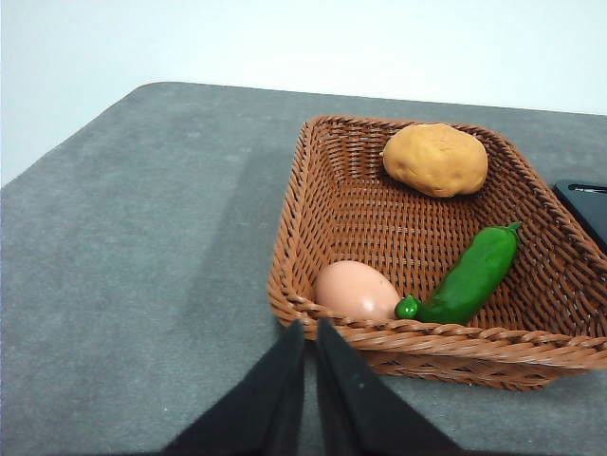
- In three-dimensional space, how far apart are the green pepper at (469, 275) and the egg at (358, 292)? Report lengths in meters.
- about 0.081 m
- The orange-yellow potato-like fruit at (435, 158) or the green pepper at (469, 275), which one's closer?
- the green pepper
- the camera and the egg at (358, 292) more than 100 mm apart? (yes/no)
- yes
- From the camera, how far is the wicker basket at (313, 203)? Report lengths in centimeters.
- about 31.7 cm
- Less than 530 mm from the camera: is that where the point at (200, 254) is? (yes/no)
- yes
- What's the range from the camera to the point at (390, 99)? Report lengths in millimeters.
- about 704 mm
